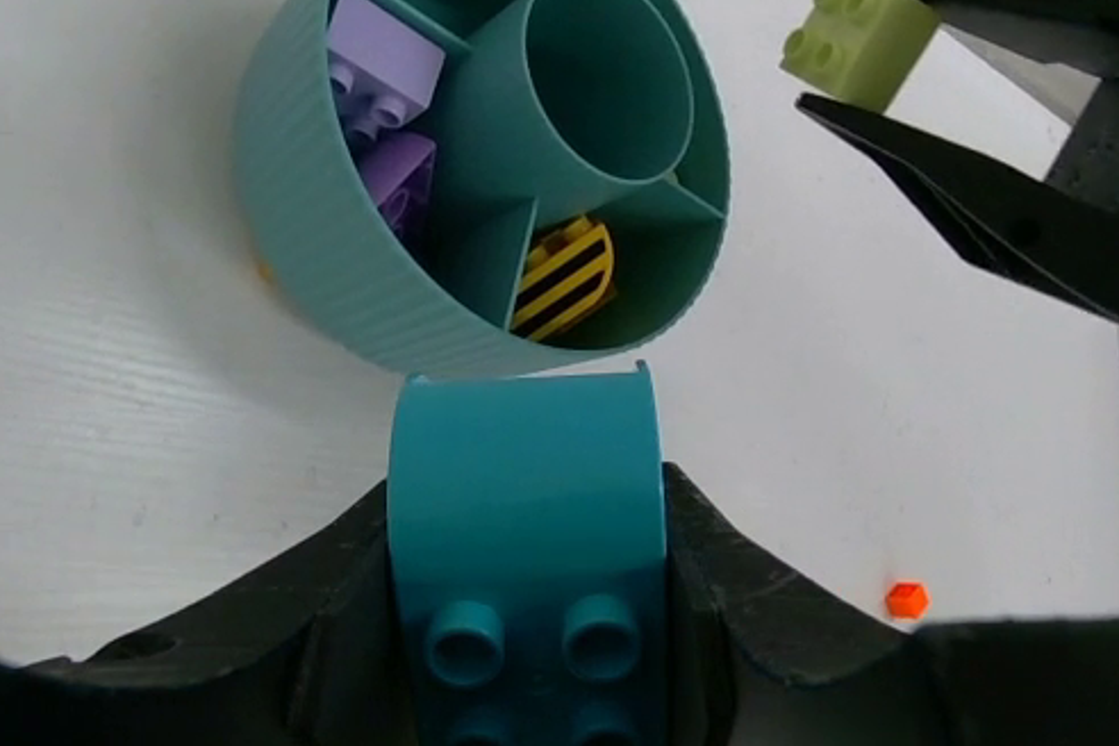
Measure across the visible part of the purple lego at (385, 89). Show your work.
True span: about 2.8 cm
Edges: (328, 51), (421, 113)
Span in the image = sqrt((421 - 328)^2 + (113 - 51)^2) = 112 px
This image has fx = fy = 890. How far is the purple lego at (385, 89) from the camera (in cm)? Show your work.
Depth = focal length * true span / span in the image = 890 * 2.8 / 112 = 22.2 cm
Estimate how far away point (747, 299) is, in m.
0.454
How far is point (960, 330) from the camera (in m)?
0.595
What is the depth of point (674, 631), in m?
0.101
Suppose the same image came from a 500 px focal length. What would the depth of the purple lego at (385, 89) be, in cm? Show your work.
Depth = focal length * true span / span in the image = 500 * 2.8 / 112 = 12.5 cm
